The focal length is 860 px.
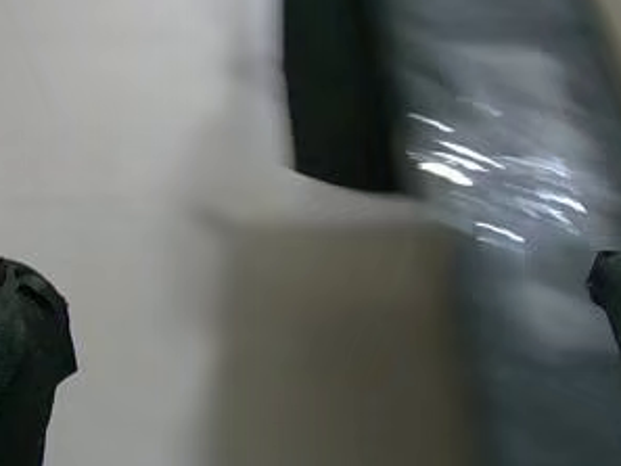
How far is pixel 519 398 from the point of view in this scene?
0.690 feet

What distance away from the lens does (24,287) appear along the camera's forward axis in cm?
9.3

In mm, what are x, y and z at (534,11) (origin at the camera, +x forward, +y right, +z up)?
(356, 93, 92)

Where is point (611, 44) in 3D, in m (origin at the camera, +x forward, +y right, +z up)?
(0.331, 0.116, 0.073)

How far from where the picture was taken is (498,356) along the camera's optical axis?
0.730ft

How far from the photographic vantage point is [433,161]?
11.49 inches

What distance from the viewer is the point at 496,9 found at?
360 mm

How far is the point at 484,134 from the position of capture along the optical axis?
0.967ft

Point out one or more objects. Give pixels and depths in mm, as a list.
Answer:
- counter (429, 32): 354 mm

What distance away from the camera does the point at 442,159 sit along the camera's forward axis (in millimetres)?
292

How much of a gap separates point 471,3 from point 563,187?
5.09 inches

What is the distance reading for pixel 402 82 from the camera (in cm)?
33.7
